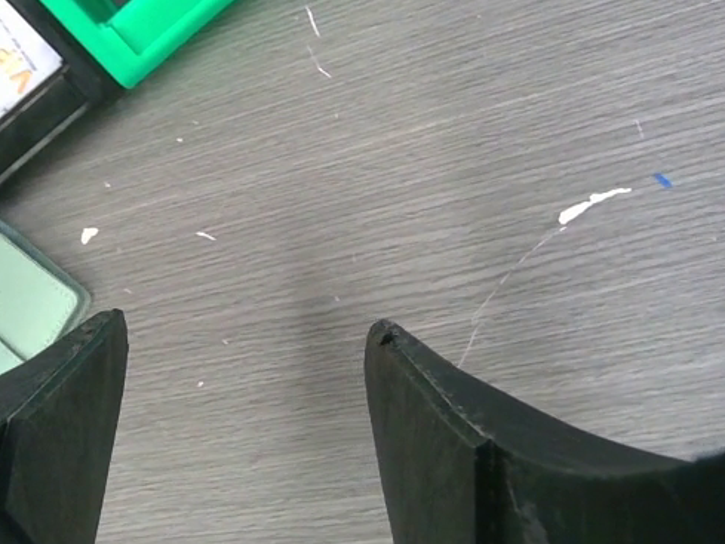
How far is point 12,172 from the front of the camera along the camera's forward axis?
11.29 inches

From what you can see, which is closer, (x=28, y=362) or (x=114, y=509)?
(x=28, y=362)

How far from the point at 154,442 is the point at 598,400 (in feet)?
0.64

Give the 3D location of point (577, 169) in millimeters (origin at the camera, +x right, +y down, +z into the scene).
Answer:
(87, -43, 282)

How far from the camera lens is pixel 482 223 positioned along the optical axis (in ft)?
0.94

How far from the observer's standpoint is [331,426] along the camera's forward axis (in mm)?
287

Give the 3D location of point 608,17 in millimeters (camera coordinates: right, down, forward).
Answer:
(101, -107, 284)

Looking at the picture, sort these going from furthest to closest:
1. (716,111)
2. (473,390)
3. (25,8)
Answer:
(716,111), (25,8), (473,390)

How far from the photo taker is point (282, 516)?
287 mm

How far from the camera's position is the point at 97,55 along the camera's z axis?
0.879ft

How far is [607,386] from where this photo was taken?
0.27m

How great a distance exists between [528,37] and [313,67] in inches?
3.72

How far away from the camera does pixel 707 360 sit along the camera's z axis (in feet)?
0.89

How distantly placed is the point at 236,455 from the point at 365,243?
114mm

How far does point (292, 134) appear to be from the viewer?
0.30 m

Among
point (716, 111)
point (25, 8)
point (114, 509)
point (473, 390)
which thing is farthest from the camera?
point (114, 509)

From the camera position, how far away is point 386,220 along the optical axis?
29.1 cm

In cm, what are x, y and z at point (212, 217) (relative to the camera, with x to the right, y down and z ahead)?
(-7.2, -2.6, 30.2)

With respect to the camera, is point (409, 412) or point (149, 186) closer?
point (409, 412)

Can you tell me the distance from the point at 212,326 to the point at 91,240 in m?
0.08

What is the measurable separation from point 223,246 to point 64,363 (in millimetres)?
198

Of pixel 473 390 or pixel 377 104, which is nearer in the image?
pixel 473 390

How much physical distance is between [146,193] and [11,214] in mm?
81
